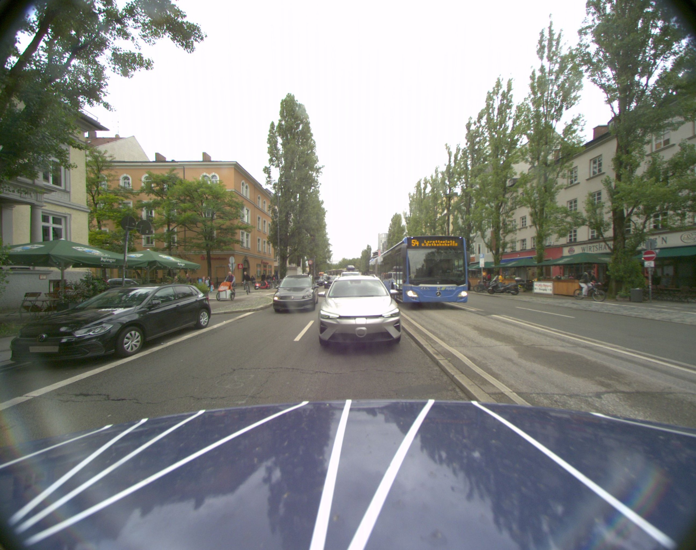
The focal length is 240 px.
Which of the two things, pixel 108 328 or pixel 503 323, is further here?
pixel 503 323

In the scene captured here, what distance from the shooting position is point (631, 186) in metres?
12.1

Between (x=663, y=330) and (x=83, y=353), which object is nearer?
(x=83, y=353)

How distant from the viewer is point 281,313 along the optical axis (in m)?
10.9

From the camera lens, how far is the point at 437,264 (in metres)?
11.4

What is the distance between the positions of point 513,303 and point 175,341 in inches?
661

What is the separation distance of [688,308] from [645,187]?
634 cm

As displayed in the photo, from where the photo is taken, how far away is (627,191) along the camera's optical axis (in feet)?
40.6

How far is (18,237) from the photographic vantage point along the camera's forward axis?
1181cm

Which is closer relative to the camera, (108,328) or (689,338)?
(108,328)

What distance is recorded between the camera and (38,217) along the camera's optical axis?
11.3m

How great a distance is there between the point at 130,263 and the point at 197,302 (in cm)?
551

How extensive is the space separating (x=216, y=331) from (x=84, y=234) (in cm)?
1422

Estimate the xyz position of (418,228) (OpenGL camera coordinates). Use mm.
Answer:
(14088, 10040, -49996)

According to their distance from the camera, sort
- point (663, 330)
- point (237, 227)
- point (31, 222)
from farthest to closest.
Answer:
point (237, 227), point (31, 222), point (663, 330)

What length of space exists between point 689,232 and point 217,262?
43.9m

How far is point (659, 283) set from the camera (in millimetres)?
17716

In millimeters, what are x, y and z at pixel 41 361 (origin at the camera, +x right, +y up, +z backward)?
(-5122, -1394, -4064)

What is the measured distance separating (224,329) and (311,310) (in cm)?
342

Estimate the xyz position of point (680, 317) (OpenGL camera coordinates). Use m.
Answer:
(12.66, -1.50, -9.34)

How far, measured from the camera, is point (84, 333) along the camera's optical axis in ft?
14.3

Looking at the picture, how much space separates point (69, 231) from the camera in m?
13.9

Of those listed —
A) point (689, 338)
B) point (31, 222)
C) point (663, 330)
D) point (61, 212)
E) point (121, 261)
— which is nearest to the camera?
point (689, 338)
